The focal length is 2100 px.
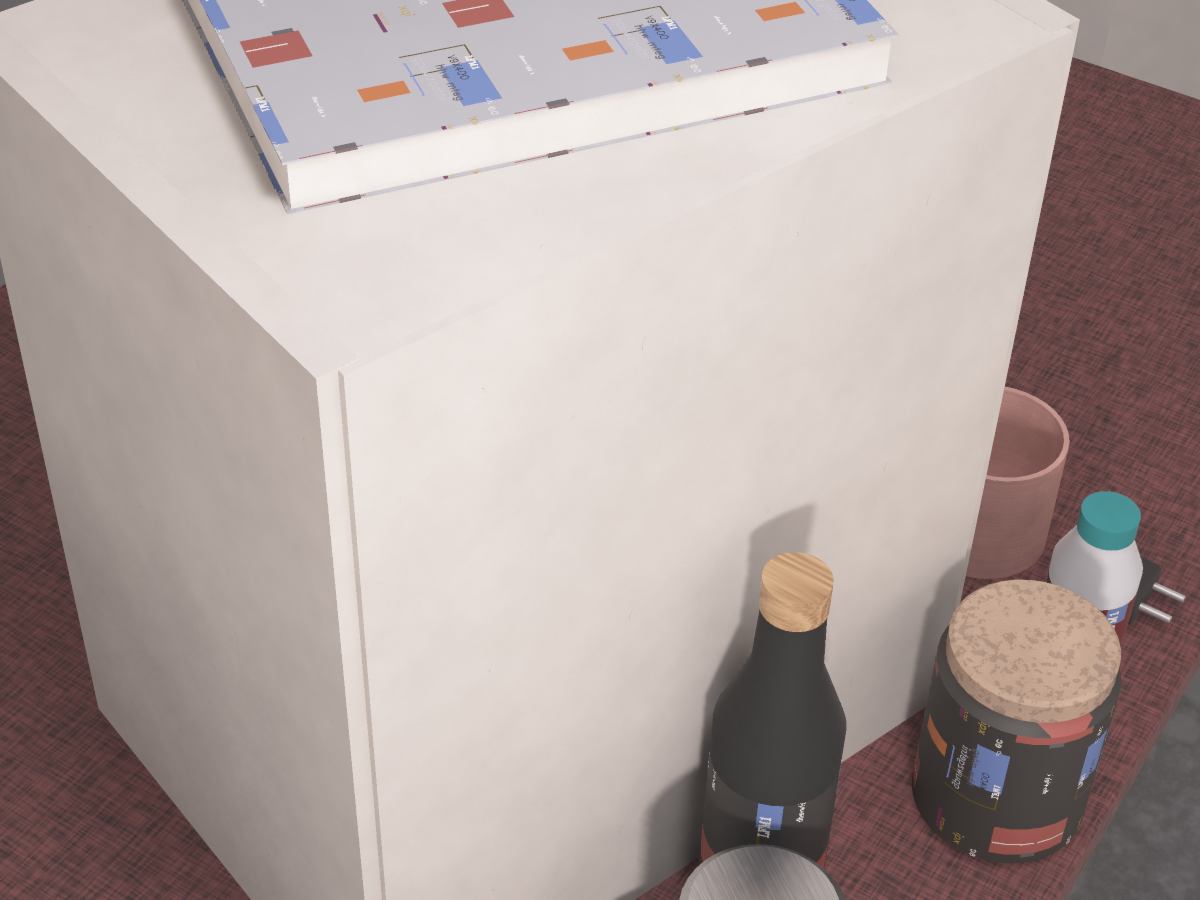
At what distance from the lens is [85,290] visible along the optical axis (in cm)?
83.2

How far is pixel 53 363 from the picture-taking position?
910 mm

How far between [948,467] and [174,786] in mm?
417

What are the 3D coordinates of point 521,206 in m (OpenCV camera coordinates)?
(-0.028, -0.087, 0.752)

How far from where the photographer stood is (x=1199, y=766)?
2122 mm

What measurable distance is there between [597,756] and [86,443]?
10.41 inches

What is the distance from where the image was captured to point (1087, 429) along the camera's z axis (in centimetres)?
129.3

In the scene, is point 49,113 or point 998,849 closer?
point 49,113

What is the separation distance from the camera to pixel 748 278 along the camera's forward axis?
2.619ft

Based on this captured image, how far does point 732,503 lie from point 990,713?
7.58 inches

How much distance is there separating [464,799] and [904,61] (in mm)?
352

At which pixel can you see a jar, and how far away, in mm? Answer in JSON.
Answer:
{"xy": [1016, 720], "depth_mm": 981}

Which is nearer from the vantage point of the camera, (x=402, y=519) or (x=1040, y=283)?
(x=402, y=519)

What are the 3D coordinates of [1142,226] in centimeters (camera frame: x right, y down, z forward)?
(37.5, -15.4, 144.7)

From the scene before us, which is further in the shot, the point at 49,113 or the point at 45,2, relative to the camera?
the point at 45,2

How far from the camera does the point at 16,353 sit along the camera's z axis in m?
1.322

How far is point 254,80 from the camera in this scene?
30.19 inches

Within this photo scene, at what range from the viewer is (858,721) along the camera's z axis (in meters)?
1.083
